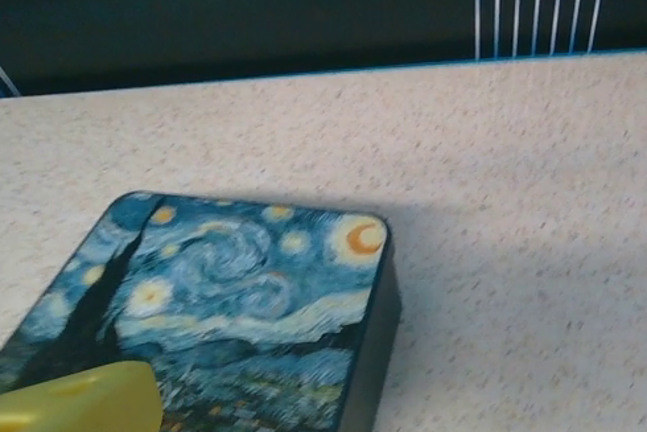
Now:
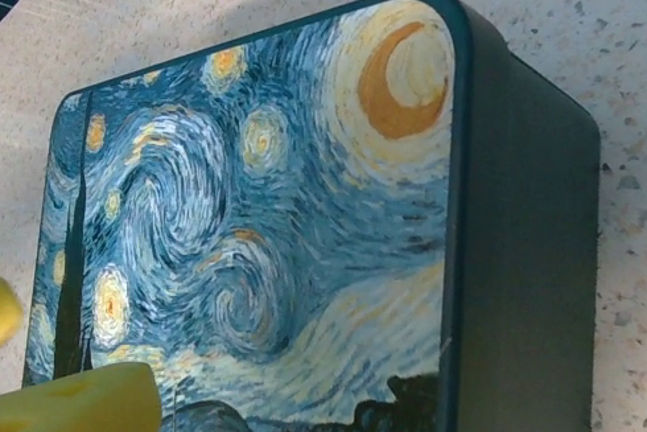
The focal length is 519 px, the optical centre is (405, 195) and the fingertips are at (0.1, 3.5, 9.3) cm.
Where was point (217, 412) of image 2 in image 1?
[233, 343]
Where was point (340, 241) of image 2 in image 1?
[327, 280]
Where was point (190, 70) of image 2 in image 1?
[255, 208]
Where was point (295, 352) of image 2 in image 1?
[293, 317]
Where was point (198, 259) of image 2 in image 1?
[239, 280]
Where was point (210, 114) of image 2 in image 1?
[266, 227]
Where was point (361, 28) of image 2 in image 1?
[352, 219]
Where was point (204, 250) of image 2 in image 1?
[245, 277]
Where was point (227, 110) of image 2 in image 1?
[277, 228]
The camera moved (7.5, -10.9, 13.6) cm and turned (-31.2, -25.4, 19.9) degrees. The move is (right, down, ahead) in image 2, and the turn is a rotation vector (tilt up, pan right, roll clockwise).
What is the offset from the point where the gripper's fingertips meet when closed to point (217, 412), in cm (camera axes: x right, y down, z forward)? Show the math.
Match in image 1: (233, 343)
Lens distortion: small
Without the rotation = (233, 343) rotated by (31.2, 25.4, -19.9) degrees = (479, 62)
Disparity in y = 62 - 412 = -350 px
Pixels from centre = 62 - 195 = -133 px
Depth = (focal length · move down - pixels from centre · move ahead) / disparity = (519 · (-10.9) - (-133) · 13.6) / (-350) = (-5657.1 - (-1808.8)) / (-350) = -3848.3 / (-350) = 11.0 cm
Right of the camera = (x - centre x) · depth / focal length = (217 - 405) · 11.0 / 519 = -4.0 cm
Down from the camera = (y - centre y) · depth / focal length = (412 - 195) · 11.0 / 519 = 4.6 cm
Offset = (right, down, depth) - fingertips = (-4.0, 4.6, 11.0) - (0.1, 3.5, 9.3) = (-4.1, 1.1, 1.7) cm
Between the fingers? maybe
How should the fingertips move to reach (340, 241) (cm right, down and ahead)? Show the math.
Match in image 1: (327, 280)
Lens distortion: small
Without the rotation = (327, 280) rotated by (31.2, 25.4, -19.9) degrees = (549, -35)
Disparity in y = -35 - 241 = -276 px
Pixels from centre = -35 - 195 = -230 px
Depth = (focal length · move down - pixels from centre · move ahead) / disparity = (519 · (-10.9) - (-230) · 13.6) / (-276) = (-5657.1 - (-3128)) / (-276) = -2529.1 / (-276) = 9.2 cm
Right of the camera = (x - centre x) · depth / focal length = (340 - 405) · 9.2 / 519 = -1.2 cm
Down from the camera = (y - centre y) · depth / focal length = (241 - 195) · 9.2 / 519 = 0.8 cm
Offset = (right, down, depth) - fingertips = (-1.2, 0.8, 9.2) - (0.1, 3.5, 9.3) = (-1.3, -2.7, -0.1) cm
Between the fingers? no
